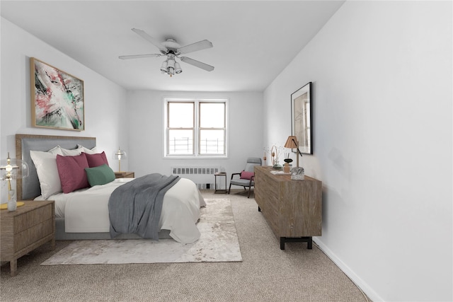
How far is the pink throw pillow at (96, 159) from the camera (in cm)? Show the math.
Opposite edges: (87, 160), (107, 158)
Real span ≈ 33.1 cm
Span in the image = √((107 - 87)² + (160 - 158)²) = 20 px
Focal length ≈ 250 px
Depth = focal length × real span / span in the image = 250 × 33.1 / 20 = 413.8 cm
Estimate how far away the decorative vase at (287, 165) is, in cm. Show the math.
Opposite edges: (288, 158), (287, 173)
Real span ≈ 21.9 cm
Span in the image = √((288 - 287)² + (173 - 158)²) = 15 px
Depth = focal length × real span / span in the image = 250 × 21.9 / 15 = 365.0 cm
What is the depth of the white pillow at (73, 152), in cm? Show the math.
Opposite edges: (61, 150), (83, 150)
Real span ≈ 34.7 cm
Span in the image = 83 - 61 = 22 px
Depth = focal length × real span / span in the image = 250 × 34.7 / 22 = 394.3 cm
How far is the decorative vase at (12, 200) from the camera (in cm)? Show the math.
Opposite edges: (12, 189), (12, 211)
Real span ≈ 21.6 cm
Span in the image = 211 - 189 = 22 px
Depth = focal length × real span / span in the image = 250 × 21.6 / 22 = 245.5 cm
